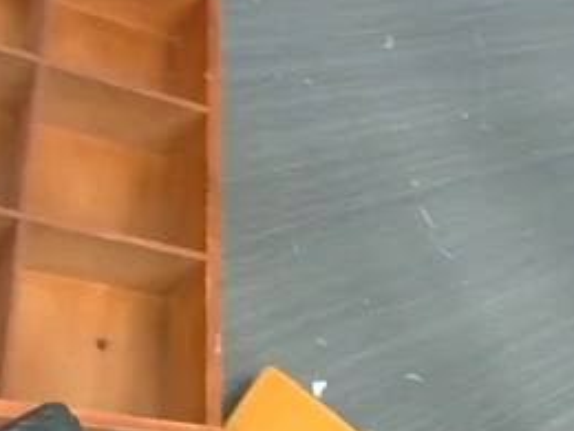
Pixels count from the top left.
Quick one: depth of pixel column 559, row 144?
0.69m

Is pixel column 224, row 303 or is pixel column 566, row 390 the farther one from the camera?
Pixel column 566, row 390

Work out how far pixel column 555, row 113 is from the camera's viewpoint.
0.70m

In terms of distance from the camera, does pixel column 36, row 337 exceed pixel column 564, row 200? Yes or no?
No

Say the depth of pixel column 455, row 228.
0.59m

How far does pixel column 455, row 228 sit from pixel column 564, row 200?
0.11m

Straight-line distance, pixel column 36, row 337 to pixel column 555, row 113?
0.43m

